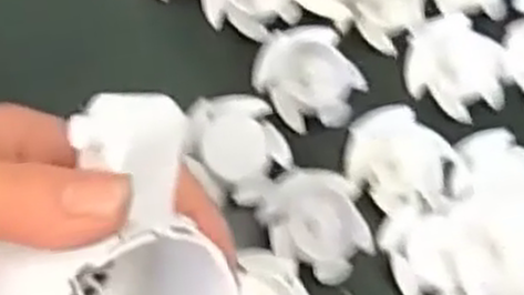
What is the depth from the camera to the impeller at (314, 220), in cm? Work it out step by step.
Edges: (267, 188), (350, 273)
True size across the view ≈ 4.5 cm
Apparent size = √((350 − 267)² + (273 − 188)²) = 119 px
Focal length ≈ 870 px
Distance from the camera = focal length × true size ÷ apparent size = 870 × 4.5 ÷ 119 = 32.9 cm
